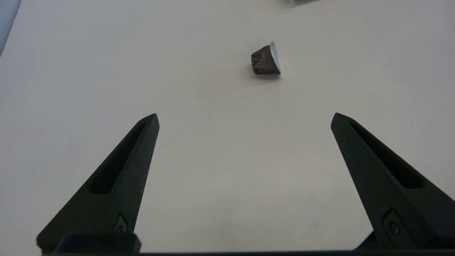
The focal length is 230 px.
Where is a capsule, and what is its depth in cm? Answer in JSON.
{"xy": [266, 60], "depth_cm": 23.6}
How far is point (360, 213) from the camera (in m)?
0.18
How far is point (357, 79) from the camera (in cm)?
23.3
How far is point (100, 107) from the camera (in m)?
0.27
